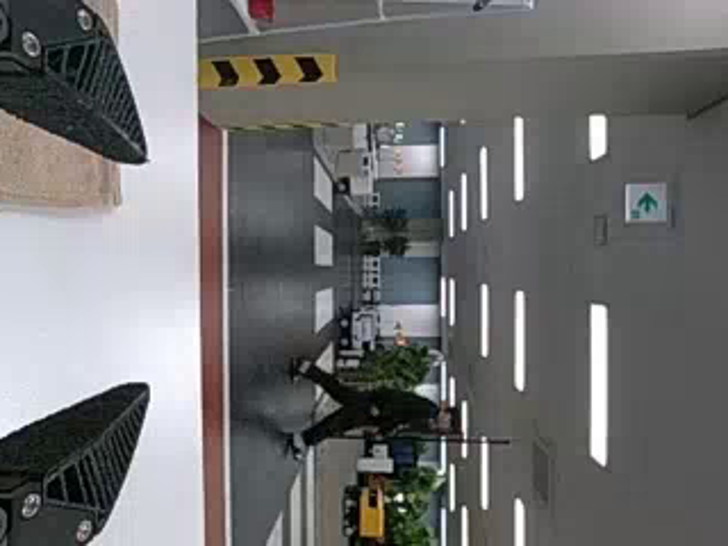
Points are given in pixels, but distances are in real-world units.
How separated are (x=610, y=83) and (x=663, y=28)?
337 mm

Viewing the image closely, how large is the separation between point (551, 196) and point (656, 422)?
2.661 meters

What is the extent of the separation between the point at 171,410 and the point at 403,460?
37.095 feet

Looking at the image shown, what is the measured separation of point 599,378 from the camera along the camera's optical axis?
4.018 metres

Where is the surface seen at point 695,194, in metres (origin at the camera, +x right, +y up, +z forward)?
(1.828, 0.435, 2.817)

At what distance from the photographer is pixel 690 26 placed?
2040 mm

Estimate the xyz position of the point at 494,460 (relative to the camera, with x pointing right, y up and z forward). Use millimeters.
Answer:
(1972, -2853, 7607)

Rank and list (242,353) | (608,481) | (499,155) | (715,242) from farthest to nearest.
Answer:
1. (499,155)
2. (608,481)
3. (242,353)
4. (715,242)

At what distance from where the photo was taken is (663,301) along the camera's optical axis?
314.2cm

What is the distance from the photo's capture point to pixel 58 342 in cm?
33.9

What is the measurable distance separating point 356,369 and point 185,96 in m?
8.594

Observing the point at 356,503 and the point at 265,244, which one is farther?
the point at 356,503

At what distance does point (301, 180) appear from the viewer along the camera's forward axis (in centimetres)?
560.9

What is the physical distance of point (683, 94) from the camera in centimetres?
250.0

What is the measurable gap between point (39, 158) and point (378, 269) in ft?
30.661

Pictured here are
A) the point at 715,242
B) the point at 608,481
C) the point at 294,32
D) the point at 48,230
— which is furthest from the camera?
the point at 608,481

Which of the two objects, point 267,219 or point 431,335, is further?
point 431,335

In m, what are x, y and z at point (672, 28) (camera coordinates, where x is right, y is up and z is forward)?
(1.241, 0.989, 2.045)

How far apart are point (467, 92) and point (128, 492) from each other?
2386 millimetres

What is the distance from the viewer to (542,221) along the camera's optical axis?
5.535 metres

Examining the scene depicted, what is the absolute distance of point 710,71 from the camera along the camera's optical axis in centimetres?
224.4

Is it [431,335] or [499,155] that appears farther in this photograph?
[431,335]

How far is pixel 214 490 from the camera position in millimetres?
2922
